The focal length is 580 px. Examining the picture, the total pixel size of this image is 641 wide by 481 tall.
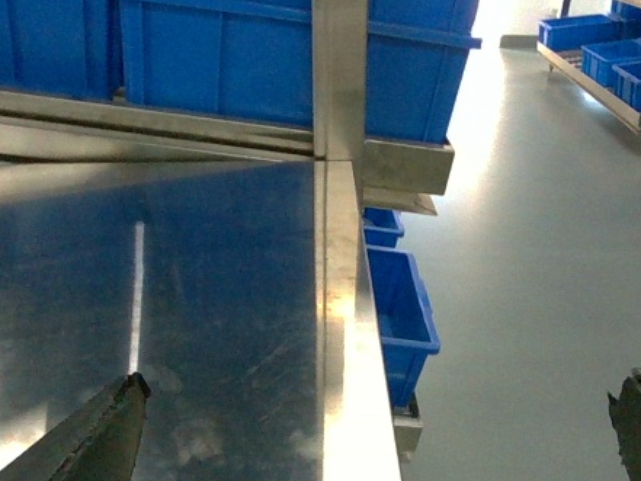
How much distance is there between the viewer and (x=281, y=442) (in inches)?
13.90

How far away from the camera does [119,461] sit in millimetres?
92

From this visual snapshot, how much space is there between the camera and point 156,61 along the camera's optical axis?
30.55 inches

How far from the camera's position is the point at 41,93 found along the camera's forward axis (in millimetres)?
771

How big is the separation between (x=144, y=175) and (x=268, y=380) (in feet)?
1.325

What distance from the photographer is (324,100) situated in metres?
0.716

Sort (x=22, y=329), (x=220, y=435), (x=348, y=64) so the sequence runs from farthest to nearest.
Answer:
(x=348, y=64) > (x=22, y=329) > (x=220, y=435)

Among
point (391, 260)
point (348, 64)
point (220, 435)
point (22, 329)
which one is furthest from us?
point (391, 260)

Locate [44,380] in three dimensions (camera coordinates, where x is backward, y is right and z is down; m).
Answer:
(-0.400, -0.192, 0.097)

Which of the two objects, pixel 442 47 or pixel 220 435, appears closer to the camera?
pixel 220 435

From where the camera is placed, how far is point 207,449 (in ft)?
1.139

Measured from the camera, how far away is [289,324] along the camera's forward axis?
0.458 metres

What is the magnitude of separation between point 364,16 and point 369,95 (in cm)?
14.8

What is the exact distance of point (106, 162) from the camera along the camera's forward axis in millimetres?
768

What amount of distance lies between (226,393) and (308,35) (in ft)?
1.697

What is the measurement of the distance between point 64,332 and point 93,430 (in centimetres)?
40.3

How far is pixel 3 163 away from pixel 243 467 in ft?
2.039

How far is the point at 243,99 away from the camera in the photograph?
0.800 metres

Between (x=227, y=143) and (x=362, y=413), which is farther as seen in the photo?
(x=227, y=143)

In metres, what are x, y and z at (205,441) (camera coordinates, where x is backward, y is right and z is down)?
(-0.353, -0.071, 0.124)

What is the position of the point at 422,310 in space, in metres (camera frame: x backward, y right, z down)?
(-1.143, 0.200, 0.139)

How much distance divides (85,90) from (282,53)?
0.305 metres
